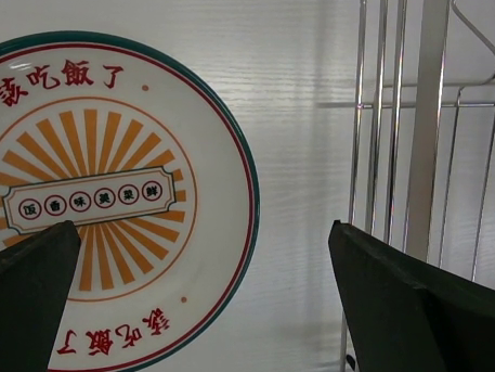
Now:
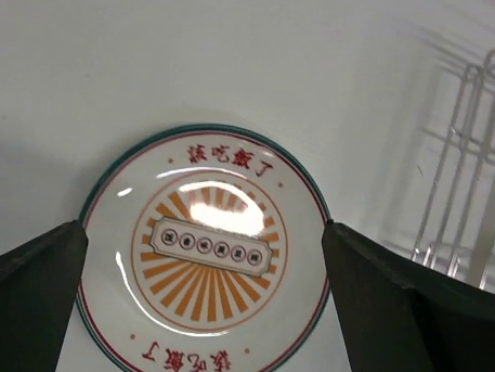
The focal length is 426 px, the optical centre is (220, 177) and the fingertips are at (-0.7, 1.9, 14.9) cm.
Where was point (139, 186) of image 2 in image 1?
out of view
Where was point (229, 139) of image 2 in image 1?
[42, 54]
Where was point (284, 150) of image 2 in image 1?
[127, 40]
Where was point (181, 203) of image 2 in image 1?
[24, 162]
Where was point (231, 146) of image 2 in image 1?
[51, 63]
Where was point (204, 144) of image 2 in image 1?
[11, 75]
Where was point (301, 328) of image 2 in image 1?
[239, 252]
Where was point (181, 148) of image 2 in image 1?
out of view
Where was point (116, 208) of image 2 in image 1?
out of view
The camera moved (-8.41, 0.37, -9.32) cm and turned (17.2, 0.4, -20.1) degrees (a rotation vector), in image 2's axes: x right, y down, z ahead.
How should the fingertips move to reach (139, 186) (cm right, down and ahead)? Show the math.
Match in image 1: out of view, so can't triangulate
Depth by eye ≈ 31.7 cm
Right of the camera = (x − centre x) × depth ÷ focal length = (139 − 220) × 31.7 ÷ 426 = -6.0 cm
Down from the camera = (y − centre y) × depth ÷ focal length = (186 − 177) × 31.7 ÷ 426 = 0.7 cm
From the fingertips = (right, down, depth) − fingertips = (-6.0, 0.7, 31.7) − (-0.7, 1.9, 14.9) = (-5.3, -1.2, 16.8) cm
Would the fingertips close on that exact spot? no
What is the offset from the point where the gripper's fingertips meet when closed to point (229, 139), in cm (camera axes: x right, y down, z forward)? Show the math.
Match in image 1: (42, 54)
Lens distortion: small
With the camera's turn undone = (42, 54) rotated by (-17.2, -0.4, 20.1) degrees = (78, 132)
Parallax in x = 78 − 229 = -151 px
Pixels from centre = 78 − 220 = -142 px
Depth = (focal length × move right − pixels from centre × move ahead) ÷ parallax = (426 × (-8.41) − (-142) × (-9.32)) ÷ (-151) = (-3582.66 − 1323.44) ÷ (-151) = -4906.1 ÷ (-151) = 32.5 cm
Right of the camera = (x − centre x) × depth ÷ focal length = (229 − 220) × 32.5 ÷ 426 = 0.7 cm
Down from the camera = (y − centre y) × depth ÷ focal length = (139 − 177) × 32.5 ÷ 426 = -2.9 cm
From the fingertips = (right, down, depth) − fingertips = (0.7, -2.9, 32.5) − (-0.7, 1.9, 14.9) = (1.4, -4.8, 17.6) cm
Would the fingertips close on that exact spot? no
